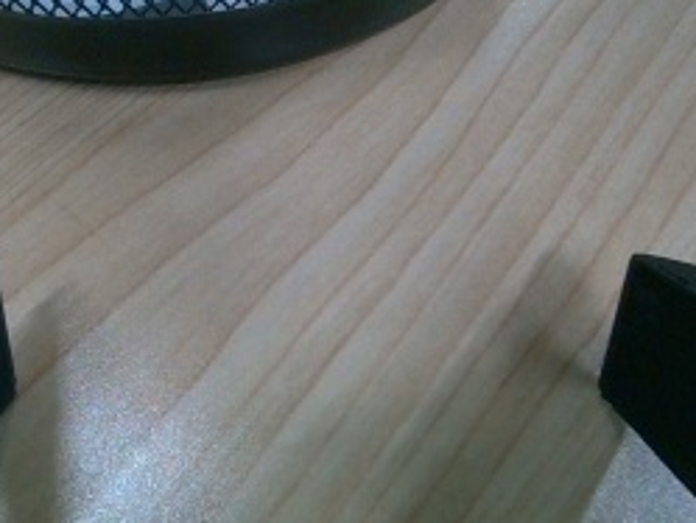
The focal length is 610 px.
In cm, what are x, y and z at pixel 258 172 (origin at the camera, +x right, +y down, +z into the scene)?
(-2.1, -2.1, 14.3)

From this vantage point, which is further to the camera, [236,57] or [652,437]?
[236,57]

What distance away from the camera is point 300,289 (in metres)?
0.132

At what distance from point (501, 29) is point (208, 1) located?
7.9cm

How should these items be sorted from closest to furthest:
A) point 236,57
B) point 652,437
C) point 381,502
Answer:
1. point 652,437
2. point 381,502
3. point 236,57

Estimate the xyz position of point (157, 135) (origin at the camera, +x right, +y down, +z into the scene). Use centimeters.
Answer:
(-4.6, -3.1, 14.4)

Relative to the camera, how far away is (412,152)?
0.492ft

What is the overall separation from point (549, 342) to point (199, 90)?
10.1 centimetres

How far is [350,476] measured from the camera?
11.7cm

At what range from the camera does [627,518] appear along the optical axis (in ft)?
0.395

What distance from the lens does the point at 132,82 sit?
5.76 inches

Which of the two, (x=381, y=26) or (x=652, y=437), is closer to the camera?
(x=652, y=437)

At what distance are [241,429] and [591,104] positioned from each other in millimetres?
118

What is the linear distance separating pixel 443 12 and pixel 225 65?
6.4cm

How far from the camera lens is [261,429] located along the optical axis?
118 millimetres

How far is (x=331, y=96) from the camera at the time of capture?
0.155 m

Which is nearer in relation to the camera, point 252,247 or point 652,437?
point 652,437

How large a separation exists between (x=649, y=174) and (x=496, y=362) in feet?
0.208

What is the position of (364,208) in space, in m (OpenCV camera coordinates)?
(0.003, -0.012, 0.142)

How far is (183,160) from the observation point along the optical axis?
0.466 ft

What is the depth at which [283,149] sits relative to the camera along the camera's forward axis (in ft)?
0.480

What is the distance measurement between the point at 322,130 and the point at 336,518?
0.291 ft

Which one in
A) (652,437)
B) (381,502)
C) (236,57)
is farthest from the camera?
(236,57)
